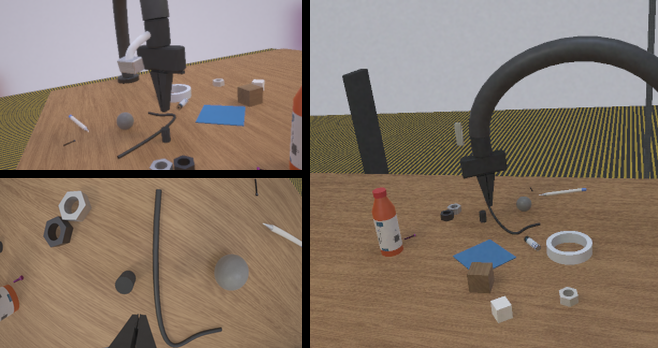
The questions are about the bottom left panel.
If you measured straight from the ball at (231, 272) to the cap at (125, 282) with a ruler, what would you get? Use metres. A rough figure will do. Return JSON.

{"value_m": 0.10}

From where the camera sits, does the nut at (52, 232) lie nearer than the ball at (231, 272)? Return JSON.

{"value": false}

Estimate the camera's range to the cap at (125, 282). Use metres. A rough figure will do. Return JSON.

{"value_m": 0.13}

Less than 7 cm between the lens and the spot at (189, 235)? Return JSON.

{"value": false}

